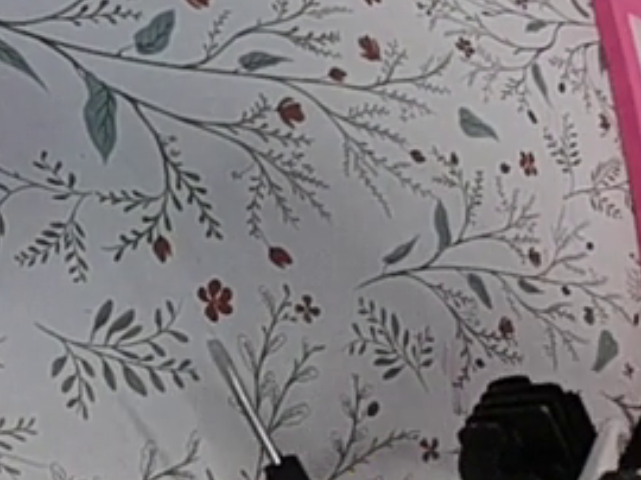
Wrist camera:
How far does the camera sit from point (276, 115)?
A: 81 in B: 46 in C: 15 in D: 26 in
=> C: 15 in
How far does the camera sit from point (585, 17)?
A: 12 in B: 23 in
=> B: 23 in
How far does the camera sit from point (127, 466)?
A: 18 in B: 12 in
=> B: 12 in
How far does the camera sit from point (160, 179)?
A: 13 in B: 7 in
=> A: 13 in
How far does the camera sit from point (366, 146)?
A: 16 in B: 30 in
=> A: 16 in
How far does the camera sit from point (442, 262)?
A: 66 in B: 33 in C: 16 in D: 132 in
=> C: 16 in
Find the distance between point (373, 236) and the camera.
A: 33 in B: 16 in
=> B: 16 in
